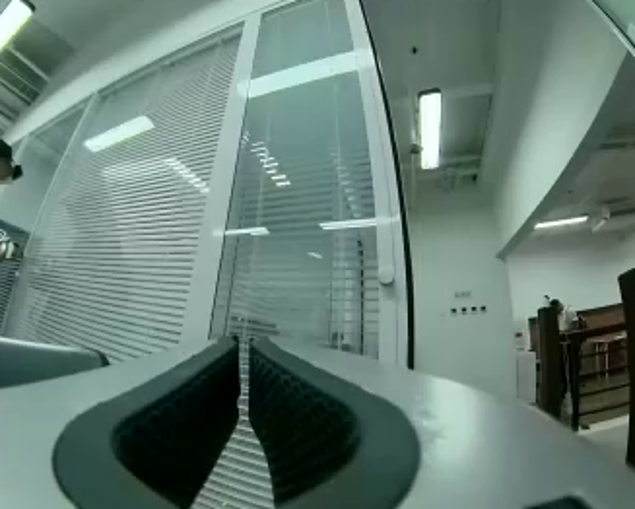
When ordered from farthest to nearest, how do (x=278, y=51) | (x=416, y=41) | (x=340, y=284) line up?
(x=416, y=41) > (x=278, y=51) > (x=340, y=284)

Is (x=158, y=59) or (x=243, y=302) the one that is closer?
(x=243, y=302)

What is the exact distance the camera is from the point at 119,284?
2.536 ft

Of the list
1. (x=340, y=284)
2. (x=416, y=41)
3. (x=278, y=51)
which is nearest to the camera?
(x=340, y=284)

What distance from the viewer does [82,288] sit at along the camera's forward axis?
0.813 m

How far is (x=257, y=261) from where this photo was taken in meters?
0.707

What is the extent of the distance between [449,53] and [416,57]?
32.5cm

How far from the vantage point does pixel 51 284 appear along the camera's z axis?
2.825 ft

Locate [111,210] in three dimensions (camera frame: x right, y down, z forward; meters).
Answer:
(-0.736, -0.134, 0.879)

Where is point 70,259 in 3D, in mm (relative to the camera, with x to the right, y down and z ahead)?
(-917, 61, 871)

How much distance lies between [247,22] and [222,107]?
0.481 metres

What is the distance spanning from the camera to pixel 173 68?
1.062 m

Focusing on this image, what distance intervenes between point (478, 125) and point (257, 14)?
3140 mm

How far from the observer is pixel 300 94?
0.806 meters

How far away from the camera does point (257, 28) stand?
935mm

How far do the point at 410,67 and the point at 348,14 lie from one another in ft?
6.868

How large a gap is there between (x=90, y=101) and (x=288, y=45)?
124.9 centimetres

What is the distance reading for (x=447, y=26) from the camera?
210.5 centimetres

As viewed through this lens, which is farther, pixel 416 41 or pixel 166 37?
pixel 416 41

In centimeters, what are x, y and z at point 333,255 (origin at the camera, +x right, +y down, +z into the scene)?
(3.5, 0.3, 66.4)

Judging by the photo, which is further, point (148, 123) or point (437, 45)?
point (437, 45)

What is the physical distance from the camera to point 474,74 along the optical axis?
8.409 ft

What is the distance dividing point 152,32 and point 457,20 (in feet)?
8.234
